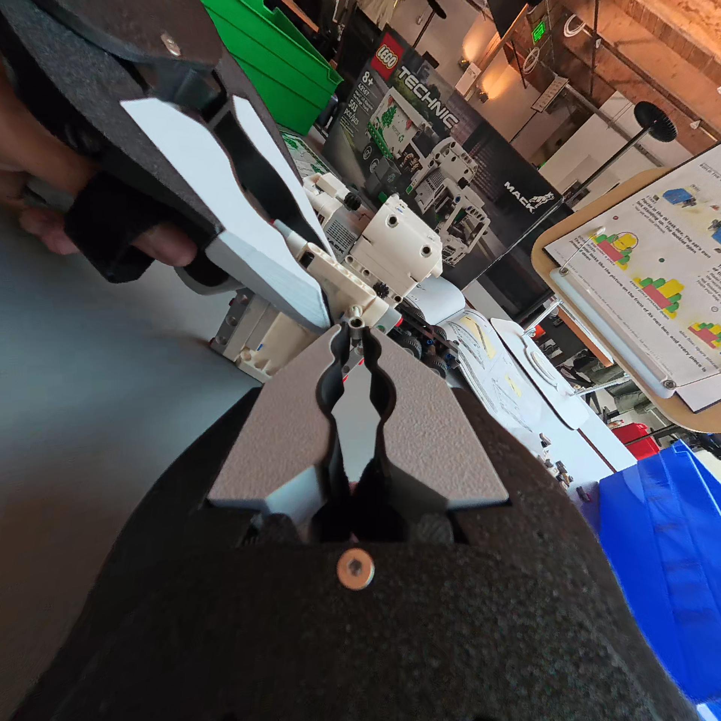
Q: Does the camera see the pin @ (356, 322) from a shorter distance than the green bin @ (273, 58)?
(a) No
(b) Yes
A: b
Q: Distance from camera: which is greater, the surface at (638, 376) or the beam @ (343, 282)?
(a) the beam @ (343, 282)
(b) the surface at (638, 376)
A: b
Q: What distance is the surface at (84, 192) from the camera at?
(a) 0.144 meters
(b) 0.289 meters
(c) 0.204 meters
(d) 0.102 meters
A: d
